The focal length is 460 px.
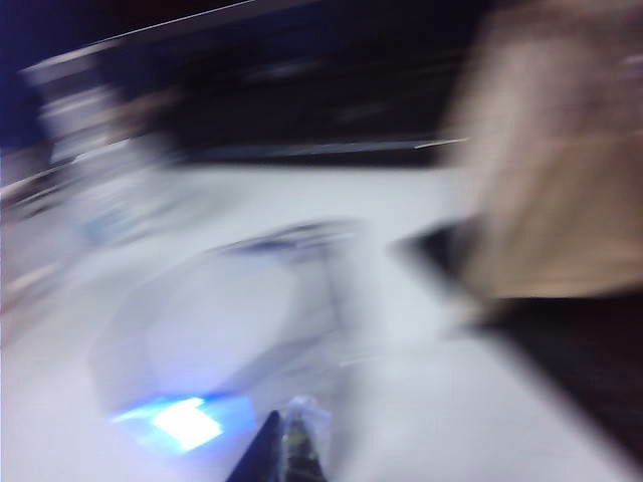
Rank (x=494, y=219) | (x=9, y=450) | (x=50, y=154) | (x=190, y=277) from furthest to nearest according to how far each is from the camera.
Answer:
(x=50, y=154) → (x=190, y=277) → (x=9, y=450) → (x=494, y=219)

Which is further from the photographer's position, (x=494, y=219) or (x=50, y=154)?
(x=50, y=154)

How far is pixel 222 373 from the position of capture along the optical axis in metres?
0.277

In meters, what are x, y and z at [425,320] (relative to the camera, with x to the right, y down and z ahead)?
(0.057, 0.048, 0.267)

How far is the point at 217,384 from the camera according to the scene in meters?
0.272

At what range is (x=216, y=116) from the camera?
53.1 centimetres

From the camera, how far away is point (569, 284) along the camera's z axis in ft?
0.683

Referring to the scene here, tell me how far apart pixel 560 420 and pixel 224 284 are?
234mm

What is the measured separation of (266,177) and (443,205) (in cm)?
19.5

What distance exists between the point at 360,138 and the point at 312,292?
0.162 m

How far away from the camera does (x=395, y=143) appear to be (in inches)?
15.18

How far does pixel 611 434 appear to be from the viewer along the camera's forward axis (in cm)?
19.3

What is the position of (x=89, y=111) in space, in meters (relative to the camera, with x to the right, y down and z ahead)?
(-0.206, -0.111, 0.398)

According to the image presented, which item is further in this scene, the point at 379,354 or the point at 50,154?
the point at 50,154

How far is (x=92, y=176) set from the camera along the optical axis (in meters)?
0.393

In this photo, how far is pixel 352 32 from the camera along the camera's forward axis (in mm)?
541

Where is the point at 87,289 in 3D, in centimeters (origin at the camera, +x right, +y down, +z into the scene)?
(-20.3, 4.3, 39.0)

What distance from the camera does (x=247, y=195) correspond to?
44.8 centimetres

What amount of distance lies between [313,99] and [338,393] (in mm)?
323

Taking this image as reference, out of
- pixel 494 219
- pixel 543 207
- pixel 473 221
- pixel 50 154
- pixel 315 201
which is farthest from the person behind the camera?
pixel 50 154

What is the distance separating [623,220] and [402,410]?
0.132 m

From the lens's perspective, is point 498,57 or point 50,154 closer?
point 498,57

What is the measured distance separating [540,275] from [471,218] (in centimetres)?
5.2
